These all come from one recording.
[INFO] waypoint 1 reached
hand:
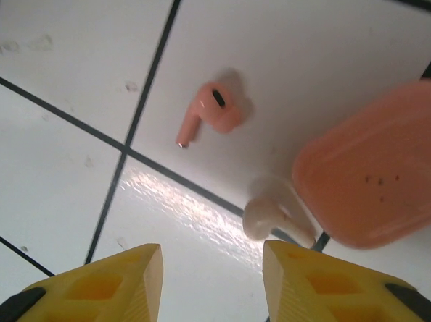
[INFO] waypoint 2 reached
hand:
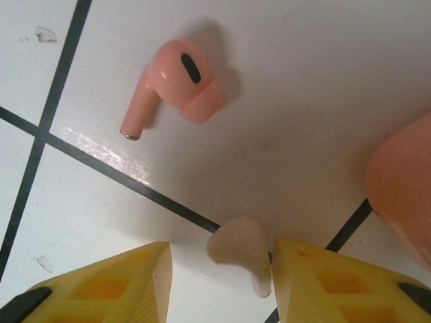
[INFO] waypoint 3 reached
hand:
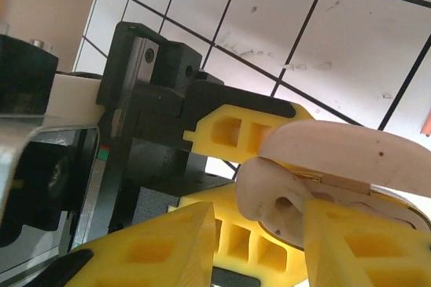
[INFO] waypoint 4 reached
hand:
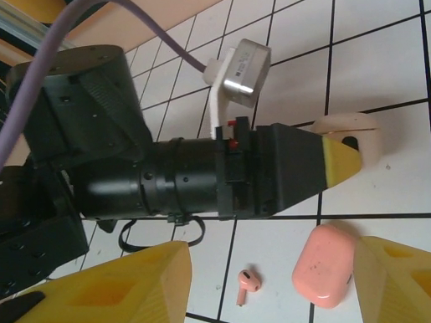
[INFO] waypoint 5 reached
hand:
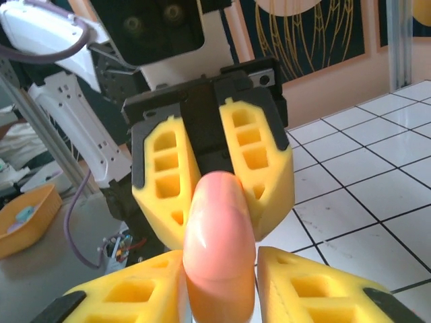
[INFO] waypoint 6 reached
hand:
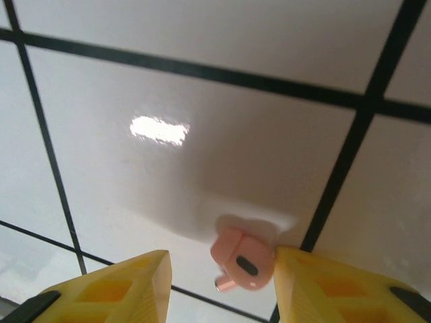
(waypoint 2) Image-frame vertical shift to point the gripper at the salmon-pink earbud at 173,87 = Up
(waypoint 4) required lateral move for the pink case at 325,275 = Right
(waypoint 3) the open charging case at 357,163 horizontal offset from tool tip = 2.5 cm right
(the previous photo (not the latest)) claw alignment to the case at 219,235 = 0.1 cm left and 2.2 cm up
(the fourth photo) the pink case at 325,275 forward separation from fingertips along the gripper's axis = 10.9 cm
